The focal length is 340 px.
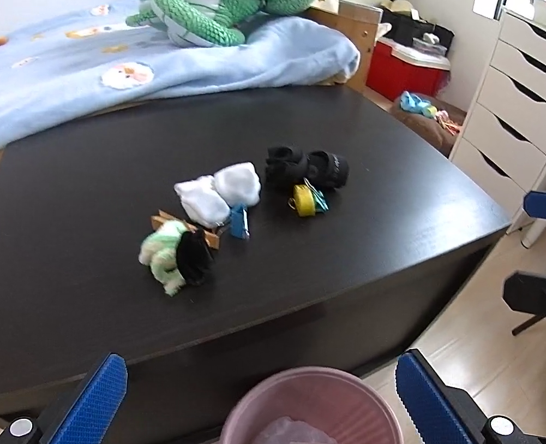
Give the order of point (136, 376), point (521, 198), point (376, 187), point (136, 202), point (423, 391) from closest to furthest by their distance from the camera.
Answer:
1. point (423, 391)
2. point (136, 376)
3. point (136, 202)
4. point (376, 187)
5. point (521, 198)

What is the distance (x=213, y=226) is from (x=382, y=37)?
175.1 cm

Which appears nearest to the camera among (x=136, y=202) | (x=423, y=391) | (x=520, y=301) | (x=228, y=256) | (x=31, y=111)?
(x=423, y=391)

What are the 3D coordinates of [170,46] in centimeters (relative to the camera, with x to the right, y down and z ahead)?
(-21.3, -38.3, 63.0)

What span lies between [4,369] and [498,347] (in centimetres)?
89.8

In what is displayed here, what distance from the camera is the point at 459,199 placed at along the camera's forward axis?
35.8 cm

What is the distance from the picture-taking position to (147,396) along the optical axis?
0.863 ft

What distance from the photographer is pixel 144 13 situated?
1.892 ft

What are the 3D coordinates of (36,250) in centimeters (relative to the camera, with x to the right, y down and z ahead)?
(-20.8, 1.9, 24.3)

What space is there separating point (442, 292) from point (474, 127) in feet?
2.74

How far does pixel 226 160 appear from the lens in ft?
1.17

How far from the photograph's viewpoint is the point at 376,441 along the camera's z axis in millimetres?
346

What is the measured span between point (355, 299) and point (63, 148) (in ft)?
1.26

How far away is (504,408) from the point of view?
52.0cm

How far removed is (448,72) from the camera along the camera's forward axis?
60.26 inches

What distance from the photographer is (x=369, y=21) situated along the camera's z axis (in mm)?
535

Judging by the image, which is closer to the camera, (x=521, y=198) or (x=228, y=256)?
(x=228, y=256)

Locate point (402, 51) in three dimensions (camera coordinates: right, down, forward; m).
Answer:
(0.630, -0.852, 1.416)

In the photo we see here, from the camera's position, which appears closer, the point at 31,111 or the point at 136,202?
the point at 136,202

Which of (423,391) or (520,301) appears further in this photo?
(520,301)

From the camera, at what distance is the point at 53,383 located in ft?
0.54

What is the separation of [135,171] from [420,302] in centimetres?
39.3

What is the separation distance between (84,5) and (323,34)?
3.994ft
